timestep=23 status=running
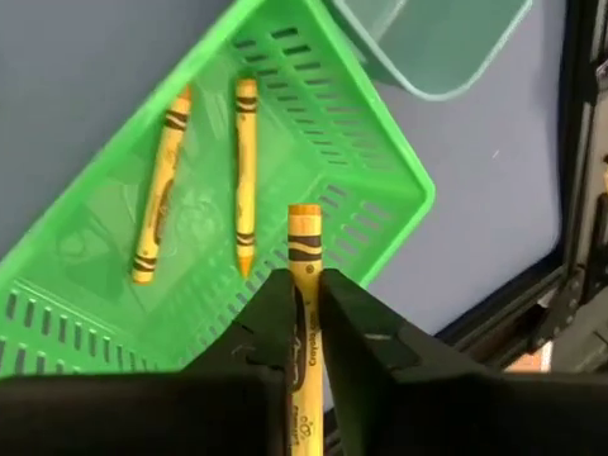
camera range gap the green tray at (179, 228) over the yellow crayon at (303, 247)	2.9 in
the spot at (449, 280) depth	11.8 in
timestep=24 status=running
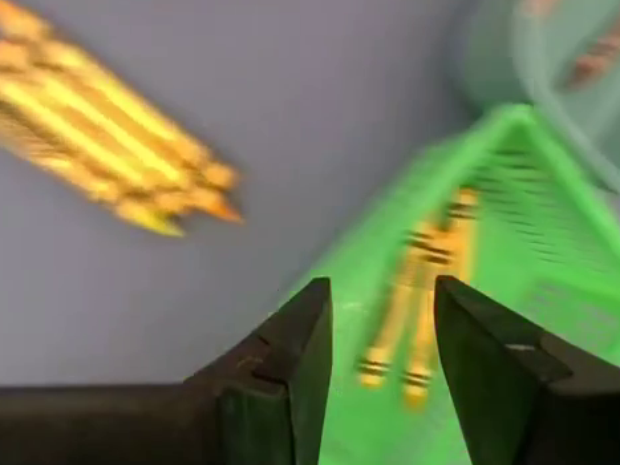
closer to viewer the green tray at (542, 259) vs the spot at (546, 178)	the spot at (546, 178)
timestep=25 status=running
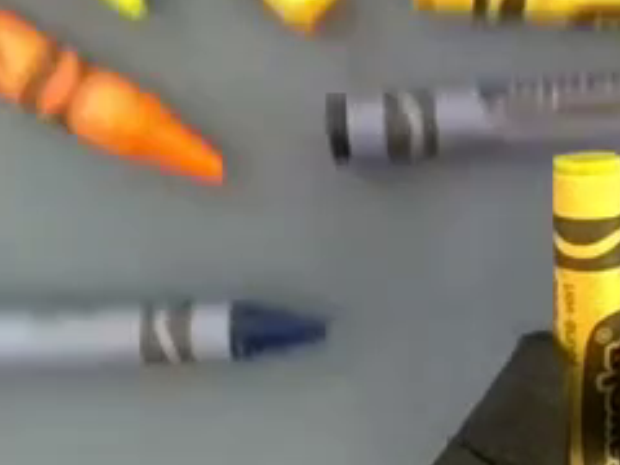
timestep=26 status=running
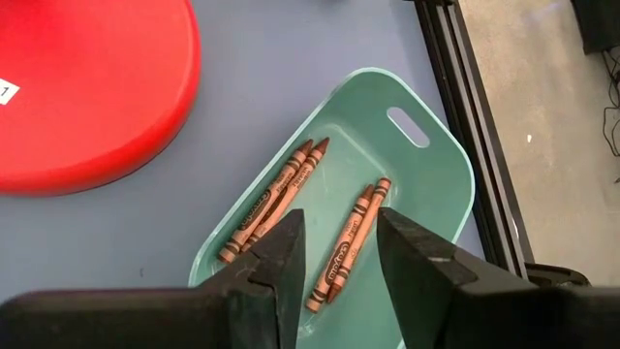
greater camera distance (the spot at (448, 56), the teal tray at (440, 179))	the spot at (448, 56)
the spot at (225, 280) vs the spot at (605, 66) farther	the spot at (605, 66)
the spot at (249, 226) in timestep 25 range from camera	4.6 in
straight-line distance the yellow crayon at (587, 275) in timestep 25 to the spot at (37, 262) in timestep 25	2.8 in
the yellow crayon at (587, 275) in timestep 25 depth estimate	3.7 in
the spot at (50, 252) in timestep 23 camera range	6.0 in
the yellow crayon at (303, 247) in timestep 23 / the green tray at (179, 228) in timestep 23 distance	3.6 in
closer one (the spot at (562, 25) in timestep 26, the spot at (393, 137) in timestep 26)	the spot at (393, 137) in timestep 26
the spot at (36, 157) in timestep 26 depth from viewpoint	5.1 in
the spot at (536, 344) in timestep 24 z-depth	2.6 in
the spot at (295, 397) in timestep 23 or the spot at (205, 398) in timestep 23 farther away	the spot at (295, 397) in timestep 23
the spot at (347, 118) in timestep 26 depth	8.2 in
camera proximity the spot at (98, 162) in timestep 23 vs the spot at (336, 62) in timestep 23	the spot at (98, 162) in timestep 23
